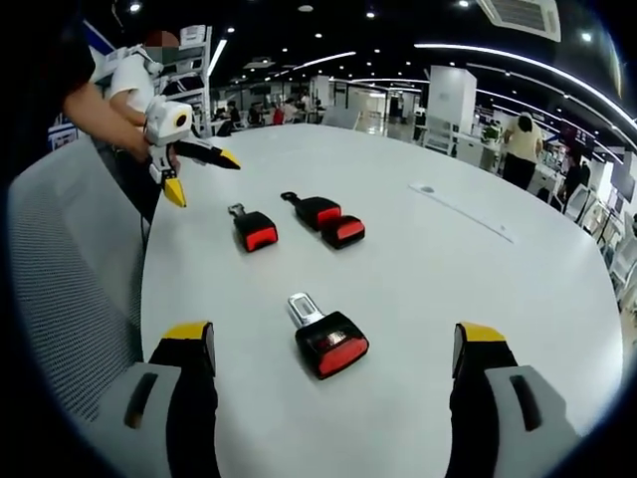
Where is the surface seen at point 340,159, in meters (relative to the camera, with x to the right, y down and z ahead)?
(0.049, -0.262, 0.687)

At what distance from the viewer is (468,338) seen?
2.55 inches

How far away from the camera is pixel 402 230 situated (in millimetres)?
346

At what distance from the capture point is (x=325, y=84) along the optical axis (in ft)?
19.067

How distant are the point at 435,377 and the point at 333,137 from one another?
1118mm

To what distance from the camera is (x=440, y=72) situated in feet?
10.710

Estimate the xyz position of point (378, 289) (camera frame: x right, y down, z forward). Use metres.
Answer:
(0.062, 0.063, 0.239)

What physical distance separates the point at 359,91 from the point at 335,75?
102.5cm

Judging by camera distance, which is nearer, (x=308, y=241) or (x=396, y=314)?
(x=396, y=314)

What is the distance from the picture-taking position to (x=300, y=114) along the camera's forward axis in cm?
481.8

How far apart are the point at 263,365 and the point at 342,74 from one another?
26.068 feet

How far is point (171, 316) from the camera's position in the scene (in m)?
0.184

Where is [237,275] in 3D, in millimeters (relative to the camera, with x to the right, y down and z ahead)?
(-114, 50, 250)

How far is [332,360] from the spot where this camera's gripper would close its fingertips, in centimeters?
4.5

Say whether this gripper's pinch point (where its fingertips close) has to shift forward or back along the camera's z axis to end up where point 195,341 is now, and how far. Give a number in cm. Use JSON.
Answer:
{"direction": "back", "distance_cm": 6.0}

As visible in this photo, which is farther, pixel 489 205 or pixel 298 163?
pixel 298 163

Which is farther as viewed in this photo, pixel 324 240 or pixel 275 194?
pixel 275 194

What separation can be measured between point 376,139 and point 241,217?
1045 mm

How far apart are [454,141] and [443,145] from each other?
30.1cm

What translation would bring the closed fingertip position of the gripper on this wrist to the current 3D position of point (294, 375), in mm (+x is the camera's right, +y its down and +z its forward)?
(-32, 59, 26)

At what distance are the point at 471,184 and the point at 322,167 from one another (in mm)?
536

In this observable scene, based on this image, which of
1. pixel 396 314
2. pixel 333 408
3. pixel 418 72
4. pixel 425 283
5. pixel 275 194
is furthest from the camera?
pixel 418 72

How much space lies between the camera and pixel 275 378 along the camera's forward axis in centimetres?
14.7

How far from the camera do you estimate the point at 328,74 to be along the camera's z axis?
5.712m

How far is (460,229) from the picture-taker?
14.15 inches

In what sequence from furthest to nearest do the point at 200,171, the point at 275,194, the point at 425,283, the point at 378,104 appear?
the point at 378,104
the point at 200,171
the point at 275,194
the point at 425,283

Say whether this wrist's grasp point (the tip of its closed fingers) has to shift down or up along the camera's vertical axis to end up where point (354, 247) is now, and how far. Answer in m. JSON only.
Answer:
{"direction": "up", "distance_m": 0.046}
